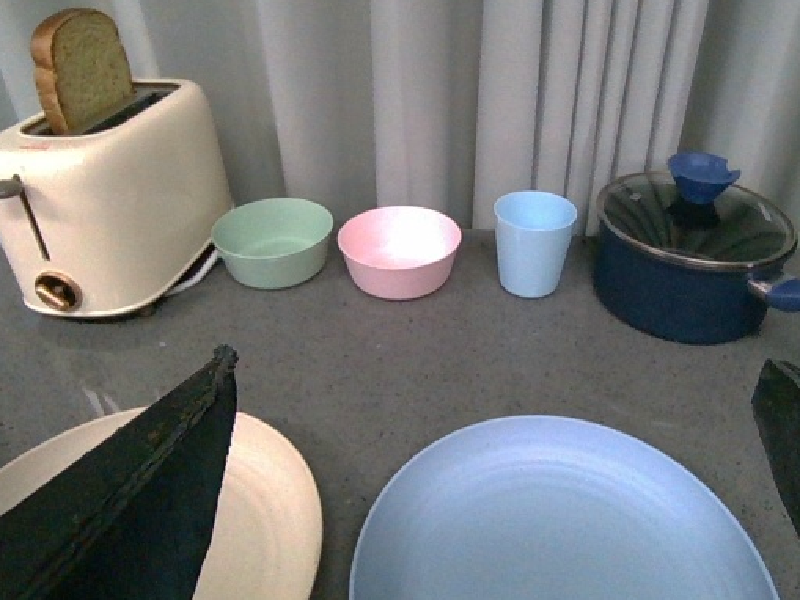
If the hand keeps moving straight where it points, how far until the fingertips are level with the pot near [695, 248]? Say it as you would aloud. Answer: thirty-five centimetres
If the hand keeps moving straight where it points, how far until the fingertips are level with the cream-beige plate near [261, 559]? Say it as you would aloud. Answer: fourteen centimetres
If the hand keeps moving straight where it points, how far until the fingertips are level with the light blue plate near [524, 511]? Say it as you would aloud. Answer: seventeen centimetres
Before grasping the pot near [695, 248], does the gripper need to go left? Yes or no? Answer: no
